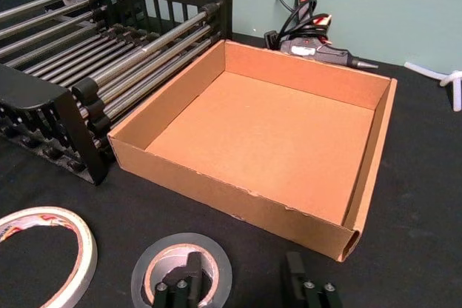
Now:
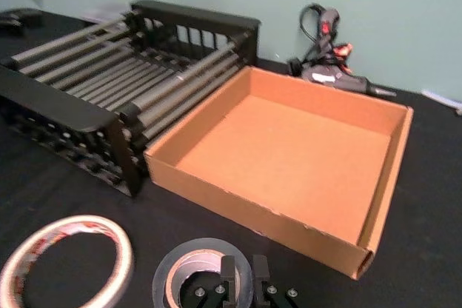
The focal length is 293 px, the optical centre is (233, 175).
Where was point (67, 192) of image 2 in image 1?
[22, 182]
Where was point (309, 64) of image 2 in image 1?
[288, 37]
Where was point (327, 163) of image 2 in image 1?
[309, 140]
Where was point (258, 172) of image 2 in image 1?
[235, 152]
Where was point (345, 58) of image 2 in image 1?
[325, 28]
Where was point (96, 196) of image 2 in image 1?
[56, 185]
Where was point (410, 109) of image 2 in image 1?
[393, 80]
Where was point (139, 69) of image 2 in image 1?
[104, 46]
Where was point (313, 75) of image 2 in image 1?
[292, 48]
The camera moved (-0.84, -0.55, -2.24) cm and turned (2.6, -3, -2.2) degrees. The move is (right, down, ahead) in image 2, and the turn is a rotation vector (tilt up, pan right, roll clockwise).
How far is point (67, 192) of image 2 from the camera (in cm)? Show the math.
Same point in image 1: (22, 182)
Lens distortion: small
Without the rotation = (22, 182) rotated by (-2.6, 3, 2.2) degrees = (44, 187)
Parallax in x = 44 − 67 = -23 px
Pixels from centre = 44 − 233 = -189 px
Depth = (focal length × move right − pixels from centre × move ahead) ÷ parallax = (293 × (-0.84) − (-189) × (-2.24)) ÷ (-23) = (-246.12 − 423.36) ÷ (-23) = -669.48 ÷ (-23) = 29.1 cm
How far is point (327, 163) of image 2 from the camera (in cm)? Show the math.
Same point in image 1: (309, 140)
Lens distortion: small
Without the rotation = (309, 140) rotated by (-2.6, 3, 2.2) degrees = (326, 156)
Parallax in y = 156 − 163 = -7 px, too small to triangulate
Depth by eye ≈ 30.6 cm
